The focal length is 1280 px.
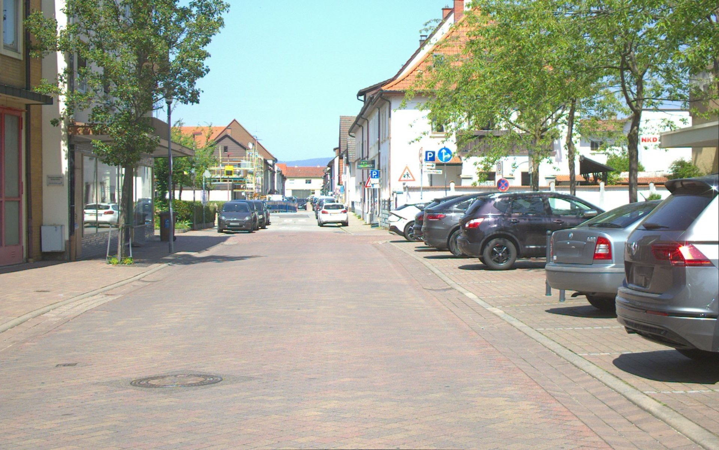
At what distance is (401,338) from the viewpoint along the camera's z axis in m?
14.3

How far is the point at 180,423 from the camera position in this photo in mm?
8953

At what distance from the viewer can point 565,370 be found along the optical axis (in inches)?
456

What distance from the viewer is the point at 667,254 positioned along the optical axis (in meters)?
9.96

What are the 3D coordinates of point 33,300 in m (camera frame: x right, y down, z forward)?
(-4.97, 1.22, 19.71)

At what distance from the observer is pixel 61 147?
1209 inches

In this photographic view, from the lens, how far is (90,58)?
29.4m

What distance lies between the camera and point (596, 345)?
13200 mm

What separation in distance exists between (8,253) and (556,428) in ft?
69.0

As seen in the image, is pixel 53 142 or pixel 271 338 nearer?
pixel 271 338

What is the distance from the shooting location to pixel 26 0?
95.0 feet

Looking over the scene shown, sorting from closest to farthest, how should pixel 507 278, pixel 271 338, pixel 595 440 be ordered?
1. pixel 595 440
2. pixel 271 338
3. pixel 507 278

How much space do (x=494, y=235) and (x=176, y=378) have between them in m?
15.8

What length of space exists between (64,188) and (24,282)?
716 cm

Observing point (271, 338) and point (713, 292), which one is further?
point (271, 338)

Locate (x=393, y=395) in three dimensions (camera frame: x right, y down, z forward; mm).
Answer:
(285, 1348, 9968)

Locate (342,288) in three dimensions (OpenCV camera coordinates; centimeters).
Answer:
(-26, 118, 2222)

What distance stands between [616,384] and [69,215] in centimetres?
2244

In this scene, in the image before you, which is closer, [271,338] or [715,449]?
[715,449]

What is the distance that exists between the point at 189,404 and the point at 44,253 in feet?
67.7

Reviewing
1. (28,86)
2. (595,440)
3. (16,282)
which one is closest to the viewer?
(595,440)

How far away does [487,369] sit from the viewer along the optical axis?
11.5 metres

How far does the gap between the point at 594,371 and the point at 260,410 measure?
3.17 m
